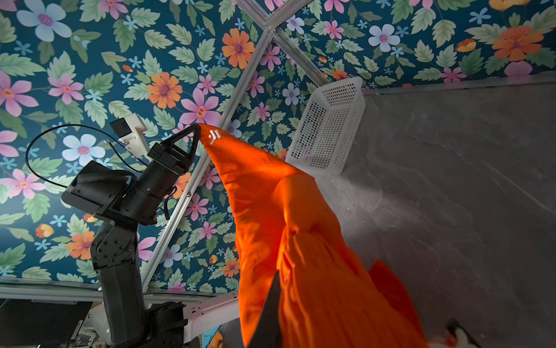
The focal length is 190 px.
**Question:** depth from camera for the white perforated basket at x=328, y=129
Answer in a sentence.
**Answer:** From the lens, the white perforated basket at x=328, y=129 is about 84.6 centimetres away.

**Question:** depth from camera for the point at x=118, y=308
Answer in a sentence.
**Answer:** From the lens, the point at x=118, y=308 is about 35.6 centimetres away.

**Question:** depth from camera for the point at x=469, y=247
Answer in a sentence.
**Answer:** From the lens, the point at x=469, y=247 is about 38.9 centimetres away.

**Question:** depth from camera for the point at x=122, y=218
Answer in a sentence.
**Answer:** From the lens, the point at x=122, y=218 is about 35.2 centimetres away.

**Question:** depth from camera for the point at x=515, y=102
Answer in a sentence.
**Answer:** From the lens, the point at x=515, y=102 is about 42.0 centimetres away.

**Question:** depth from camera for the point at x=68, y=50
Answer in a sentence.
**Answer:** From the lens, the point at x=68, y=50 is about 50.4 centimetres away.

